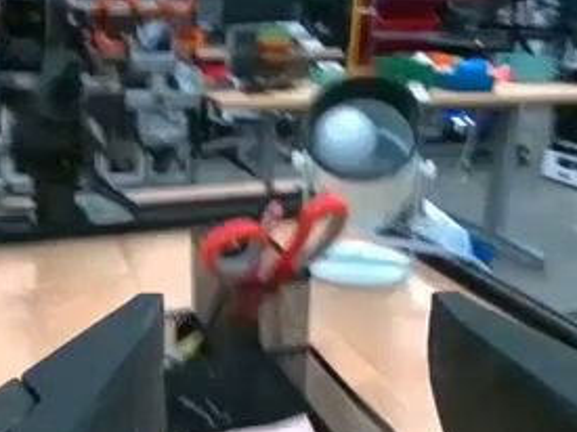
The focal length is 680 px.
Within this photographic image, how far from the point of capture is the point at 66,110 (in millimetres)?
583

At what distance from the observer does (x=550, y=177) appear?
4392 millimetres

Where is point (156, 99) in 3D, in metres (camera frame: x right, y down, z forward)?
(-0.469, -0.409, 2.333)

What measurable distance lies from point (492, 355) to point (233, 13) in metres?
4.93

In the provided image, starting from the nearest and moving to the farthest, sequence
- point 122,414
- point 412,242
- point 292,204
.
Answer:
point 122,414
point 412,242
point 292,204

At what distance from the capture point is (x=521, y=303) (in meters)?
0.61

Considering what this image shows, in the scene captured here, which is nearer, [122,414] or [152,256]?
[122,414]

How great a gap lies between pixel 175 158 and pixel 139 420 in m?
2.44

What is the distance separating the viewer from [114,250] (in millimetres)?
734

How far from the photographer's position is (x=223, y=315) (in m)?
0.44

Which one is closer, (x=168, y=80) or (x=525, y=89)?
(x=168, y=80)

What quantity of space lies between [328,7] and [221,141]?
4.623 feet

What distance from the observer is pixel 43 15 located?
581 millimetres

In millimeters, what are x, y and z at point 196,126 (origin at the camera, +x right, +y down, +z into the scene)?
(-378, -359, 2687)

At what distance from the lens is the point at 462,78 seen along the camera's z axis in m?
2.78

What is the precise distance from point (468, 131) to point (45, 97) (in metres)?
4.48

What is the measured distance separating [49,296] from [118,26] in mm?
1818

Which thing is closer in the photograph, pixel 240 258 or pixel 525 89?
pixel 240 258

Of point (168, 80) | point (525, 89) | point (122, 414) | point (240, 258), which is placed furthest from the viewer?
point (525, 89)

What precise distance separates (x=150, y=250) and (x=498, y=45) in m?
4.01

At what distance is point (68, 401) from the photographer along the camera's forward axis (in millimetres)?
67

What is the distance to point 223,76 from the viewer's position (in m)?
2.75

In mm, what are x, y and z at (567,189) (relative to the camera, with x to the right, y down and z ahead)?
(1675, -162, 4249)
